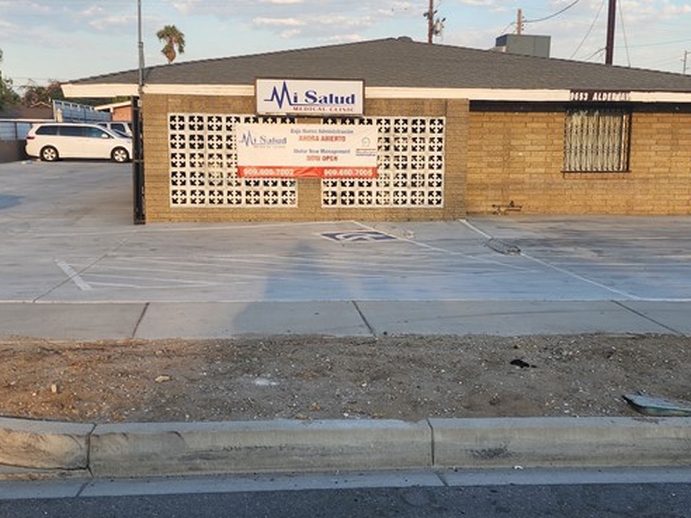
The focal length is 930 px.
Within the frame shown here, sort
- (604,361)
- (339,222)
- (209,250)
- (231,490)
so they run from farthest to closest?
1. (339,222)
2. (209,250)
3. (604,361)
4. (231,490)

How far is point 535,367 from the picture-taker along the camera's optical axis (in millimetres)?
7021

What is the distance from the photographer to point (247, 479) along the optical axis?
5312 mm

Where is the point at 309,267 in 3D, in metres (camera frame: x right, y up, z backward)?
(-0.47, -0.11, -12.30)

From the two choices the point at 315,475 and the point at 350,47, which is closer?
the point at 315,475

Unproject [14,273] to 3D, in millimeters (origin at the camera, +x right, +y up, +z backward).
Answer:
(-4066, -175, -11628)

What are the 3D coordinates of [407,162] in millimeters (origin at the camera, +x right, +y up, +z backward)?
(1283, 1975, -18919)

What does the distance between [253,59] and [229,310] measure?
11689 mm

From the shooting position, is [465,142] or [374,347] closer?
[374,347]

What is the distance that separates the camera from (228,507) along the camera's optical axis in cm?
488

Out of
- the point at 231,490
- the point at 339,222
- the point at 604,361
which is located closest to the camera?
the point at 231,490

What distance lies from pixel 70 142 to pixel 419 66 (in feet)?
85.7

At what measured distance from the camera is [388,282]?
11117mm

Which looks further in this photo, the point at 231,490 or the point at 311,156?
the point at 311,156

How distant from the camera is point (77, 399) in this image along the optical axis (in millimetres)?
6157

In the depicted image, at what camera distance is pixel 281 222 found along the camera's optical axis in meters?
18.3

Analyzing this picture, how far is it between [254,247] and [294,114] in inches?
186

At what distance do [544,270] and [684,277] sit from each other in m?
1.79

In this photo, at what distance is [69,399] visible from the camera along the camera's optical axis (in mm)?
6147

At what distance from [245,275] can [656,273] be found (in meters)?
5.38

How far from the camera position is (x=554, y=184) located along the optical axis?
20571mm

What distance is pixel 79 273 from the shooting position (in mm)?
11726

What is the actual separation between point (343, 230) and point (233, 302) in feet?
24.2
